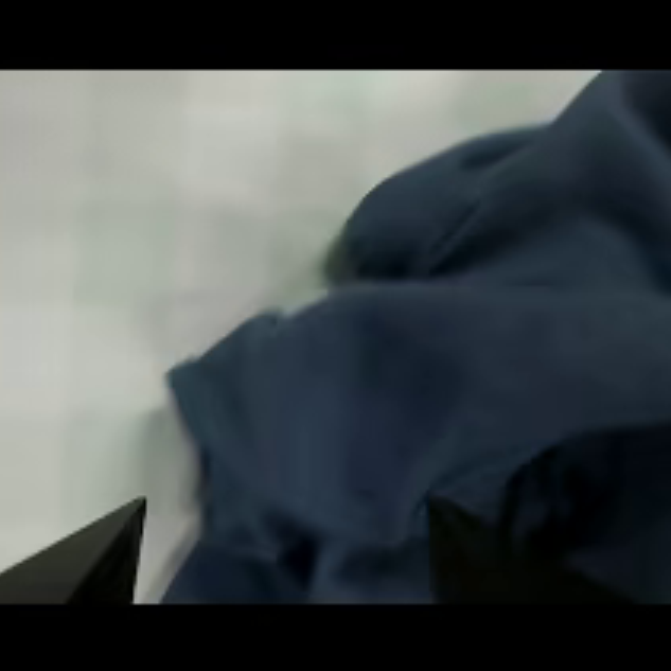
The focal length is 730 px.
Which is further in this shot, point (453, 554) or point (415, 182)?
point (415, 182)

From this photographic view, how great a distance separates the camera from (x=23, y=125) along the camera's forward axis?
1.024 ft

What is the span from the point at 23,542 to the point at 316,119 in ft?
0.749

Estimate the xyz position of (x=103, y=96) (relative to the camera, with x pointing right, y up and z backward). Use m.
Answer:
(-0.103, 0.106, -0.323)

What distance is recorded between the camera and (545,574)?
0.144m

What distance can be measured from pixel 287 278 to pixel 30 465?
0.451 ft

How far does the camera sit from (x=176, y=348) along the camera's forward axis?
31.4 cm

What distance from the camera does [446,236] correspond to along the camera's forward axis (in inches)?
12.55

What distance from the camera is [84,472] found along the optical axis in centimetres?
29.5

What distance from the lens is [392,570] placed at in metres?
0.298

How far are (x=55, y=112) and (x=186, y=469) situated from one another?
16.5 cm

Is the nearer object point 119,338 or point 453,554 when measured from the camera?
point 453,554

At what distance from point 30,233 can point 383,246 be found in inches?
6.01

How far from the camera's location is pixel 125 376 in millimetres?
306

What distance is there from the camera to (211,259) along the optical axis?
1.065 feet

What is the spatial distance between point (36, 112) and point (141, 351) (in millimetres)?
113

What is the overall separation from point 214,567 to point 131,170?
0.580 ft

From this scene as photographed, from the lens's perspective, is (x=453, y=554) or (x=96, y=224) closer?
(x=453, y=554)

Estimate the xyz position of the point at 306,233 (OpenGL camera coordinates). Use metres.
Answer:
(-0.013, 0.047, -0.338)

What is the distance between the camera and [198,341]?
0.317m

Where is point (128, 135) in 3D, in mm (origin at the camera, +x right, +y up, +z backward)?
(-92, 89, -324)
